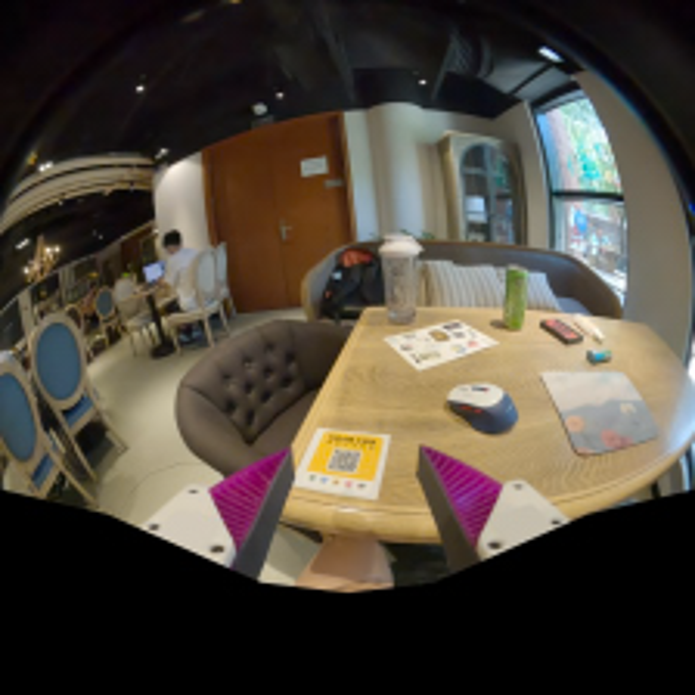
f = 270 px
[INFO] the white printed sheet seen at (439,342) depth from viewpoint: 564 millimeters.
[INFO] depth of the spot at (395,277): 619 millimeters.
[INFO] the wooden worktop seen at (420,420) depth estimate: 364 millimeters.
[INFO] larger camera distance the spot at (231,252) or the yellow-and-white card seen at (342,463): The spot at (231,252).
[INFO] the grey armchair seen at (255,386) to the spot at (330,532) depth separation: 546 millimeters.
[INFO] the spot at (175,339) z-depth: 2419 millimeters.
